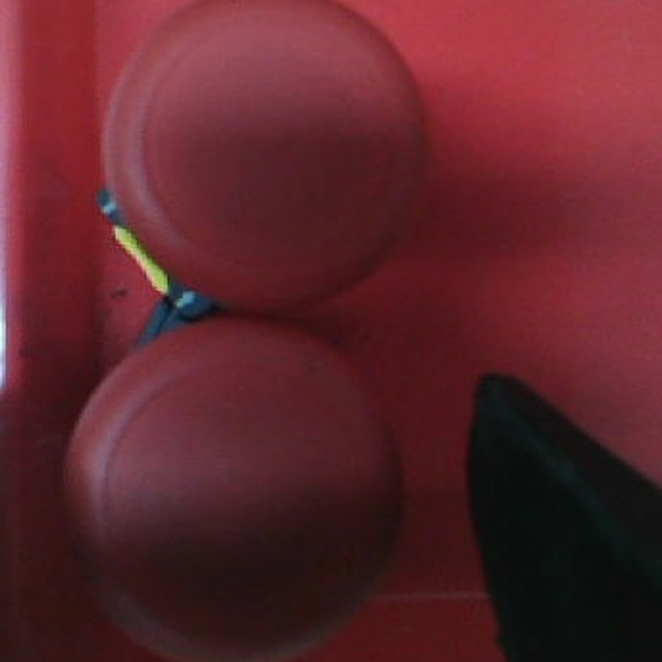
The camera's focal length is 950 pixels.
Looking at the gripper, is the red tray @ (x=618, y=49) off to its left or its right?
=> Looks like right.
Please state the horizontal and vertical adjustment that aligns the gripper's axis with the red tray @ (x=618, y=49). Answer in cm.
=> Go 7.5 cm right and 3.2 cm up.
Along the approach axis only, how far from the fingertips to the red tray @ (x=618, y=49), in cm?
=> About 9.2 cm along the axis.
